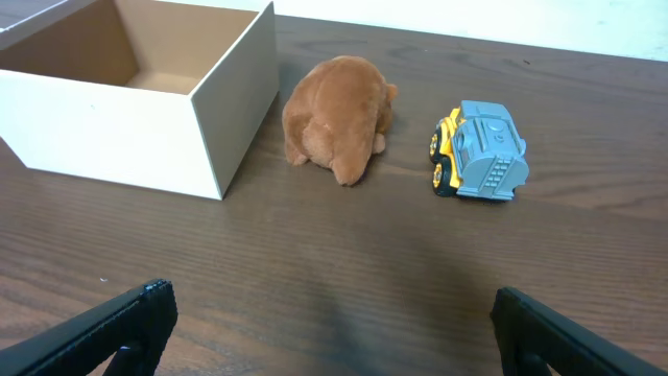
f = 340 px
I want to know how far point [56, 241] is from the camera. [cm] Around 25.6 cm
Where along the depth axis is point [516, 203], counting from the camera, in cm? Around 30.4 cm
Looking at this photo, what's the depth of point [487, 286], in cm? Around 24.6 cm
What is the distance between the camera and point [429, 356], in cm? Around 21.1 cm
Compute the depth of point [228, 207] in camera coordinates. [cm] Around 28.6 cm
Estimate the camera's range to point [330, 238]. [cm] Around 27.0 cm
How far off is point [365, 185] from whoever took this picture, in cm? Around 31.1 cm
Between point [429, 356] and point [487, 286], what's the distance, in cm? Around 7.2 cm
